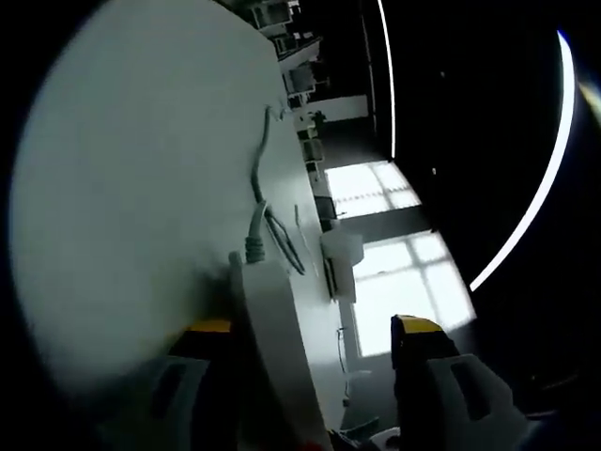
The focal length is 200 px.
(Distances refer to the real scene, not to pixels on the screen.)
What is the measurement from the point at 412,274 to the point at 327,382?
2816 mm

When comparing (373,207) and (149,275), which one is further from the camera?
(373,207)

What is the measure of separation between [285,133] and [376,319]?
2701mm

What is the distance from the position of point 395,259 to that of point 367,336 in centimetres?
130.3

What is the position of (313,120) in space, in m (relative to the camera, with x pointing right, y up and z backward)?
(-0.009, 1.908, -3.204)

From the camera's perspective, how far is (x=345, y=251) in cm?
111.6

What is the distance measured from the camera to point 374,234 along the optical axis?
10.835 ft

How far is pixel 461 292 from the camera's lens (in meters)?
2.346

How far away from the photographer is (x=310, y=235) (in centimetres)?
70.9

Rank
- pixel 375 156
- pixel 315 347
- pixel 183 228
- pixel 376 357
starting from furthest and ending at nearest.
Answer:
pixel 375 156 → pixel 376 357 → pixel 315 347 → pixel 183 228

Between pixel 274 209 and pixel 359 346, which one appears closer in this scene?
pixel 274 209

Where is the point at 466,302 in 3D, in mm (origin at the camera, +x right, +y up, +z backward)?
(2381, -1175, -2234)

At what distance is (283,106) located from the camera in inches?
22.43

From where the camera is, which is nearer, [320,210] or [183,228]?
[183,228]

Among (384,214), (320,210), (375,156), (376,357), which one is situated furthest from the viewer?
(375,156)

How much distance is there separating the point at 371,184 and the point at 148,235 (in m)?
4.418

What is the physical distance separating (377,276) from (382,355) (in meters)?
1.225

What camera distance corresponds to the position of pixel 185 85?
9.0cm

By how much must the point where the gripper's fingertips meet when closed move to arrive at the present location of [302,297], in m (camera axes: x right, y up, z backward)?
(-0.019, -0.087, -0.245)

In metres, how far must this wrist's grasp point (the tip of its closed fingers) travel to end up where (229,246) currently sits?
0.074

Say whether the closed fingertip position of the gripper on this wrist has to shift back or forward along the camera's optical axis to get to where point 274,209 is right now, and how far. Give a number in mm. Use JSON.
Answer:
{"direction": "forward", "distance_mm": 166}

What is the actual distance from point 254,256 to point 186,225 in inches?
1.75

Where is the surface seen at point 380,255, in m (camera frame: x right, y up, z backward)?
(1.100, -0.464, -3.095)

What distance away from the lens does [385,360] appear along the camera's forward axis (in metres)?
2.093

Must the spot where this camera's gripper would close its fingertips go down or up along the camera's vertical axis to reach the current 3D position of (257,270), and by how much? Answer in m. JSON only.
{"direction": "up", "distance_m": 0.028}

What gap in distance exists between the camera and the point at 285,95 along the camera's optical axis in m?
0.729

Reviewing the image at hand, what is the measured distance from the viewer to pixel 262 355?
89 millimetres
